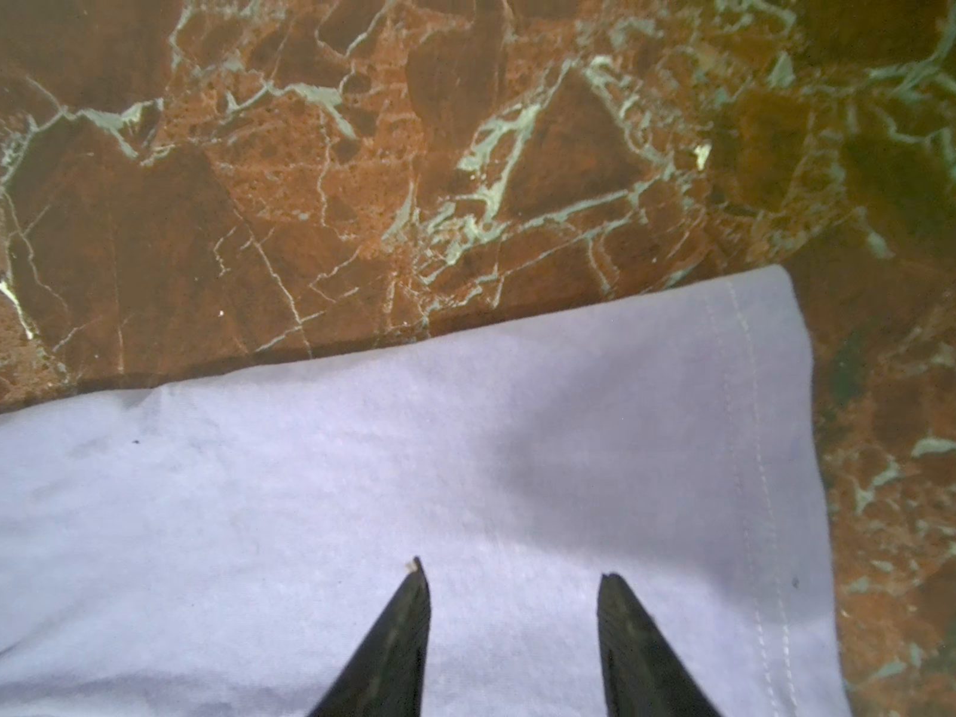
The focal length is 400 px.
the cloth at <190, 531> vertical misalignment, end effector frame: down: 0.03m
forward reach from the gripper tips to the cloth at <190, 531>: 0.04m
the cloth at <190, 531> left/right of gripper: left
